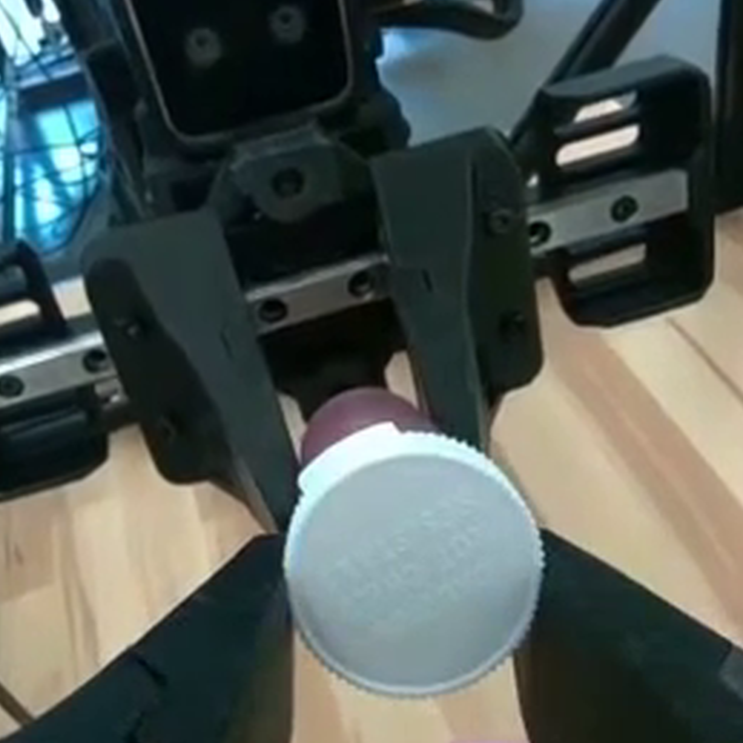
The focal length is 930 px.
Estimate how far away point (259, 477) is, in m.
0.143
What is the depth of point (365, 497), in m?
0.090
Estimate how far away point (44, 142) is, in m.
2.621
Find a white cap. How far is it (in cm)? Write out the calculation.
Location: (411, 552)
Edges: (387, 694), (438, 435)
Span in pixels = √((438 - 387)² + (694 - 435)²) = 264 px
True span ≈ 2.6 cm
Distance from the camera = focal length × true span / span in pixels = 930 × 2.6 / 264 = 9.2 cm
